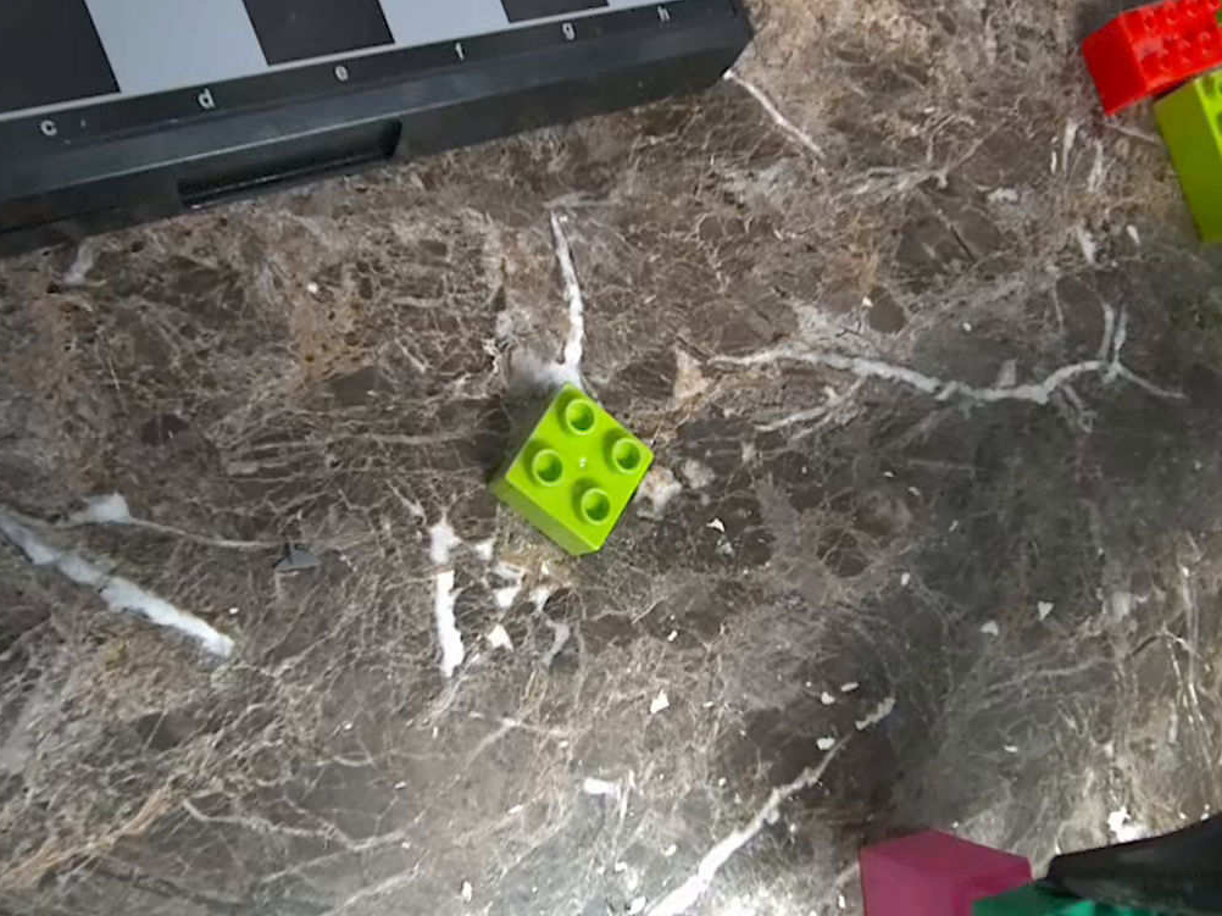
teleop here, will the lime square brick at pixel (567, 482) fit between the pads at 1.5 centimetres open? no
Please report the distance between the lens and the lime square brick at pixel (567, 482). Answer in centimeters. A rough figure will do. 22
